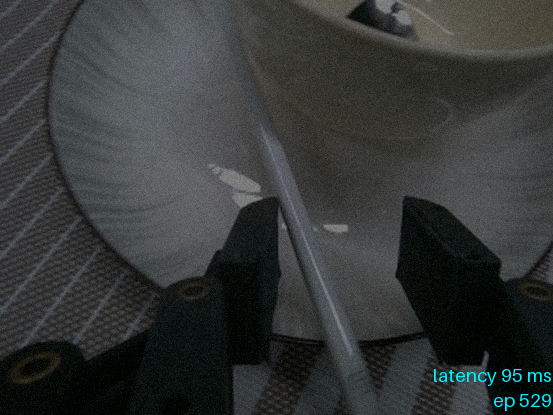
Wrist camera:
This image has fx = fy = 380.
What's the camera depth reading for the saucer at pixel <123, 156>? 13.1 centimeters
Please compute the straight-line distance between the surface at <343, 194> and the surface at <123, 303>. 8.3 centimeters
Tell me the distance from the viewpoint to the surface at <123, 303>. 12.7 centimeters
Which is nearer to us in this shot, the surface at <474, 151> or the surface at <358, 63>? the surface at <358, 63>
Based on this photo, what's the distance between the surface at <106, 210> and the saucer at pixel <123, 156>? 2.7 centimeters
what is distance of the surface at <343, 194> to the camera 13.8 centimeters
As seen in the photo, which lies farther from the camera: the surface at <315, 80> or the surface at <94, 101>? the surface at <94, 101>
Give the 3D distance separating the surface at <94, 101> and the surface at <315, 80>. 7.8 centimeters
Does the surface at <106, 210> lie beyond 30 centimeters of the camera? no
